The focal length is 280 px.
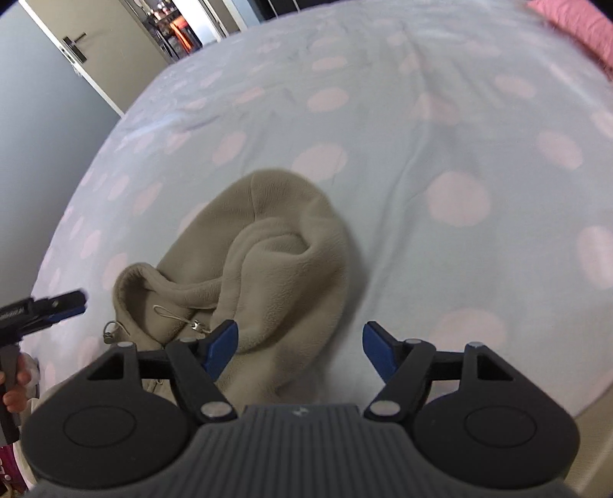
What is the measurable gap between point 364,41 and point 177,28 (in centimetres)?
344.2

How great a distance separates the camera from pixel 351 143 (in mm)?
335

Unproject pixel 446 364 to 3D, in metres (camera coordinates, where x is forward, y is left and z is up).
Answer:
(0.081, -0.047, -0.036)

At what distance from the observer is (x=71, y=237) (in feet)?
1.825

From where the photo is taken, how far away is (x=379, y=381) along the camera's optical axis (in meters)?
0.207

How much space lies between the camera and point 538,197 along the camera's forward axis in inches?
8.54

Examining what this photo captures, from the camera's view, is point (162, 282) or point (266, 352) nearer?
point (266, 352)

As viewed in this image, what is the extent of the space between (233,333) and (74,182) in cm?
181.4

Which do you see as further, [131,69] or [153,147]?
[131,69]

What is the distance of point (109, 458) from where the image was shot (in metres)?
0.034

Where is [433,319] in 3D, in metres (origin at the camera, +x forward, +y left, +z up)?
(0.214, -0.107, -0.051)

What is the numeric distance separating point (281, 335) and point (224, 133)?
39.4 cm

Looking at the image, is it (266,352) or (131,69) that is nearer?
(266,352)

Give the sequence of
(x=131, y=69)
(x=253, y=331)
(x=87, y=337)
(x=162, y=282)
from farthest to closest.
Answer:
(x=131, y=69) → (x=87, y=337) → (x=162, y=282) → (x=253, y=331)

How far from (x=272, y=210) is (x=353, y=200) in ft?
0.287

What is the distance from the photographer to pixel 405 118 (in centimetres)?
32.5

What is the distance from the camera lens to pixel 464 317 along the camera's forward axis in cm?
20.5

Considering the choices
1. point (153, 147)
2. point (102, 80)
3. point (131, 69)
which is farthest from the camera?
point (131, 69)

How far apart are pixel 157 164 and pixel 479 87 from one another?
0.591 m

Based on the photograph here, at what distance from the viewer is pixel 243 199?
0.285 metres

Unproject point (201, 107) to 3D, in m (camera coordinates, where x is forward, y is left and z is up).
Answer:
(0.555, 0.228, 0.336)

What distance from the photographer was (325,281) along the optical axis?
0.637ft

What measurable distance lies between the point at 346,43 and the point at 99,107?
1.711m
